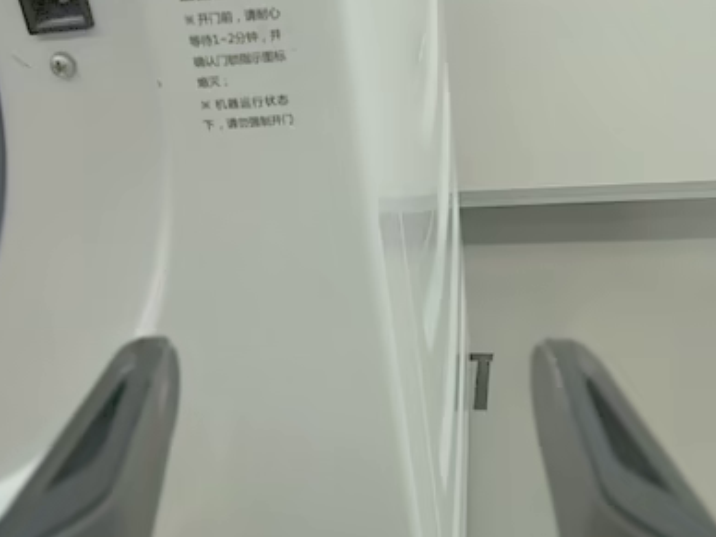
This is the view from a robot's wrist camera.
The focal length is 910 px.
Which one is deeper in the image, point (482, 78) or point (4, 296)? point (482, 78)
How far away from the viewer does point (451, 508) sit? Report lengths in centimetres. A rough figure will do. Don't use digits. forty-nine centimetres
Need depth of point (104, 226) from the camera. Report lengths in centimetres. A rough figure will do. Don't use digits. thirty-one centimetres
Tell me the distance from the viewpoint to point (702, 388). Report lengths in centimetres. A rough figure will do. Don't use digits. seventy-six centimetres
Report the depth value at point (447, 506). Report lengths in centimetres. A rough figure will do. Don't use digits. forty-seven centimetres
